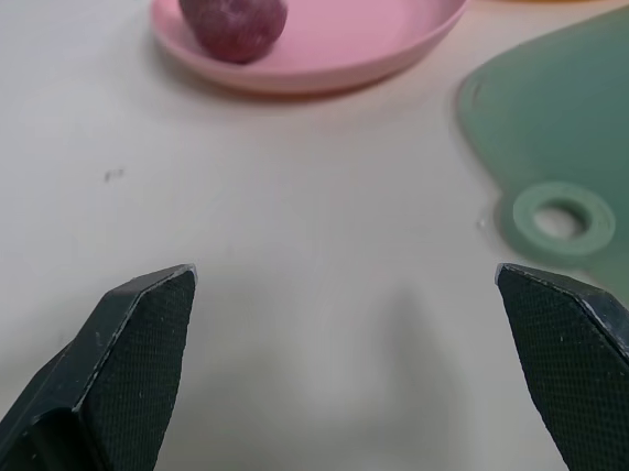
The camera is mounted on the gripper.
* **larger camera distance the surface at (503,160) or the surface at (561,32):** the surface at (561,32)
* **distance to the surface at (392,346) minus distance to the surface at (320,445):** 2.1cm
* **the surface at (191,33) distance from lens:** 25.9cm
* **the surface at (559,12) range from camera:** 26.1cm
